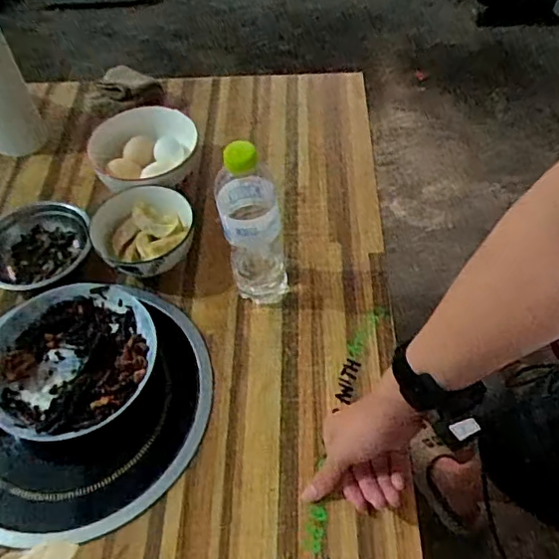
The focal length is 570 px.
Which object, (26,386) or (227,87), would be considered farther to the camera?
(227,87)

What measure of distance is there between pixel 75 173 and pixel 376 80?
1.490m

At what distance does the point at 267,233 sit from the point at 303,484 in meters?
0.263

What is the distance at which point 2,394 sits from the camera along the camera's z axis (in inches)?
25.20

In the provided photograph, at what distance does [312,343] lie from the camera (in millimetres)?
684

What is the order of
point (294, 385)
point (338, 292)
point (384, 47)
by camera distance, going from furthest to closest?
point (384, 47), point (338, 292), point (294, 385)

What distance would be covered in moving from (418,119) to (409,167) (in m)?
0.221

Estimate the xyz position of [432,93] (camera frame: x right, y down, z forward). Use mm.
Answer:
(572, -695, 2151)

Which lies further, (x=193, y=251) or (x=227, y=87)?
(x=227, y=87)

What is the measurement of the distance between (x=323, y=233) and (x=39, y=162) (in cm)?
48.2

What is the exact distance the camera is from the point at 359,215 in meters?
0.796

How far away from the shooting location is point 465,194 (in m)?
1.993

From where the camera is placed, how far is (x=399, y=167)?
199.8 cm

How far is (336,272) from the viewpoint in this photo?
74.6 cm

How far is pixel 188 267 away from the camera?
0.753 m

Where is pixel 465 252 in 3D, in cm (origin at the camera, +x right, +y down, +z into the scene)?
(58.7, -8.7, 181.7)

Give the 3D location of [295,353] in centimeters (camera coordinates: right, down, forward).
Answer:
(1.9, 8.7, 67.6)

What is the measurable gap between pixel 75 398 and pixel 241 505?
0.729 ft

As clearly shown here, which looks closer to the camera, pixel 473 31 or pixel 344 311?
pixel 344 311

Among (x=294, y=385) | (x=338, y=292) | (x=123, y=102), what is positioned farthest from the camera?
(x=123, y=102)

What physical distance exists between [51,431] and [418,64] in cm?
197.9

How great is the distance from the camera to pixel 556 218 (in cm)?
35.1

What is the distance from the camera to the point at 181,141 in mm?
848
